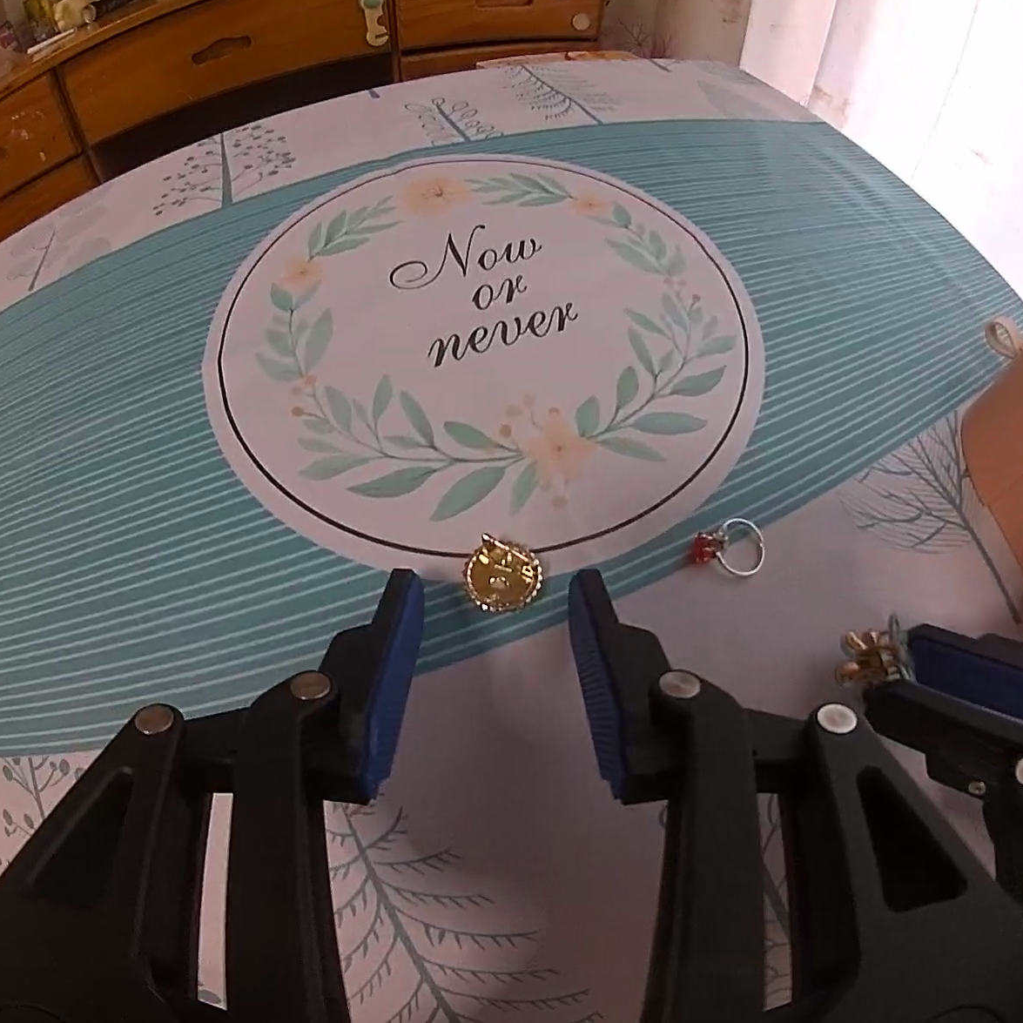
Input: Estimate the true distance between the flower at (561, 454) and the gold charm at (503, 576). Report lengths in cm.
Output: 4.1 cm
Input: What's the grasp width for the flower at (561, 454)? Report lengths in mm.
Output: 17 mm
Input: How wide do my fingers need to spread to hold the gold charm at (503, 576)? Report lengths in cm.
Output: 1.9 cm
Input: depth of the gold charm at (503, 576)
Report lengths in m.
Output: 0.128 m
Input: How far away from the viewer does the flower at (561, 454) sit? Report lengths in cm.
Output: 15.1 cm
